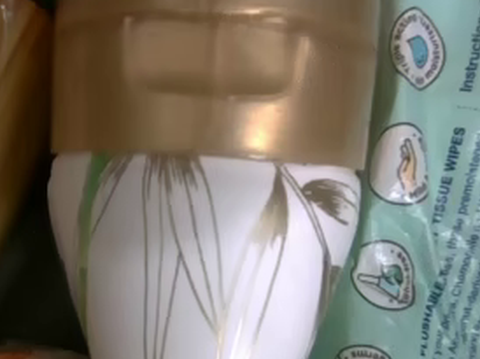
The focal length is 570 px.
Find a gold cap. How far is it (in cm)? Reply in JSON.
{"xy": [216, 28], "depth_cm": 6.4}
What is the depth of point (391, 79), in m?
0.086
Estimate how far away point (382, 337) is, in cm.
8.7
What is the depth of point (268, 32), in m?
0.064
